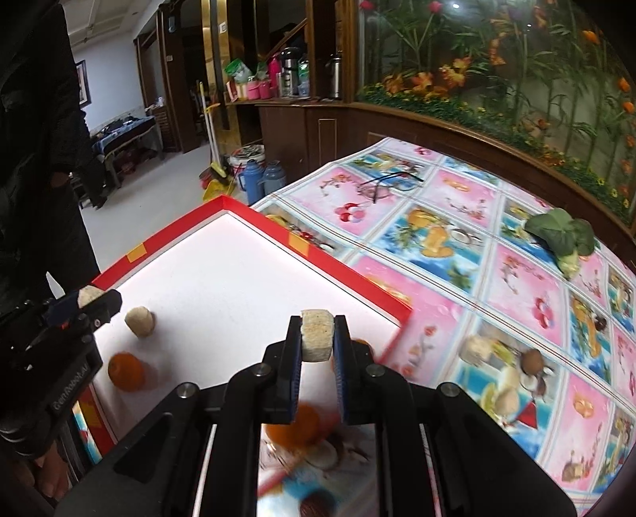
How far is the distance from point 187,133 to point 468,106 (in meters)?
3.464

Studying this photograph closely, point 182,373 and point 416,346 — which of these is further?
point 416,346

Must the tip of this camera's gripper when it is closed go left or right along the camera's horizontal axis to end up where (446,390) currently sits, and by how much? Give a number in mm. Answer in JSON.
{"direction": "right", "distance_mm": 41}

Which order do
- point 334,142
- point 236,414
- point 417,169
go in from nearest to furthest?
point 236,414
point 417,169
point 334,142

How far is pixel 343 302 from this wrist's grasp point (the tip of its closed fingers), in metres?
0.087

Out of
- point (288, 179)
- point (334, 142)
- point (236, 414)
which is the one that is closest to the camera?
point (236, 414)

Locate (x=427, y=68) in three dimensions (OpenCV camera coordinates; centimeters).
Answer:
(54.2, -93.5, 80.7)

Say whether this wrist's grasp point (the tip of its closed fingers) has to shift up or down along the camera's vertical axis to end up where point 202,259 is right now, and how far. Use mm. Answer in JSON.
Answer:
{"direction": "up", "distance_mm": 39}

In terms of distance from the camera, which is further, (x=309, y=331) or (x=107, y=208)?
(x=107, y=208)

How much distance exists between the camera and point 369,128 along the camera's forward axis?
116.0cm

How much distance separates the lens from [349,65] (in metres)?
0.995

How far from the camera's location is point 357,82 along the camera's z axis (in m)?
1.078

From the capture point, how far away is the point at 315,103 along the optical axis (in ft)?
3.869

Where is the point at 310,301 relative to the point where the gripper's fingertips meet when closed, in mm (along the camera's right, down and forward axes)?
(-5, -2, 85)

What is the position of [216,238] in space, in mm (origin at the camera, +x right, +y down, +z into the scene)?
(-116, -28, 271)

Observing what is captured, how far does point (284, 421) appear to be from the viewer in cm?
6.3

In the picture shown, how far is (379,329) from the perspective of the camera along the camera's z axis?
7.64 inches

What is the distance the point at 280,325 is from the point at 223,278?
7.8cm

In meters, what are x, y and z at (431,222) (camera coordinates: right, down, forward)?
(0.161, -0.055, 0.308)

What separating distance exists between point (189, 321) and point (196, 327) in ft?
0.033

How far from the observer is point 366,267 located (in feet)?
0.827

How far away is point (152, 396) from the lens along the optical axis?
0.143 metres

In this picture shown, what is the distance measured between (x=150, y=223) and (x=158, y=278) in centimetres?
195.9

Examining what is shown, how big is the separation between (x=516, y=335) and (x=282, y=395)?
24.3cm

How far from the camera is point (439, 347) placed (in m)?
0.183

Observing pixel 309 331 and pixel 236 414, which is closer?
pixel 236 414

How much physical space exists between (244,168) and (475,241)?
168.0cm
